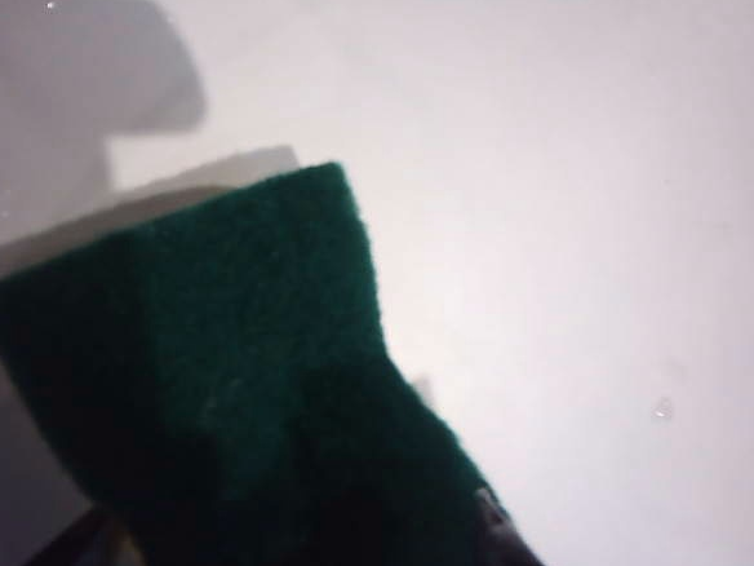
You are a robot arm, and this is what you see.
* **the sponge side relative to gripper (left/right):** left
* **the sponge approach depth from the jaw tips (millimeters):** 21
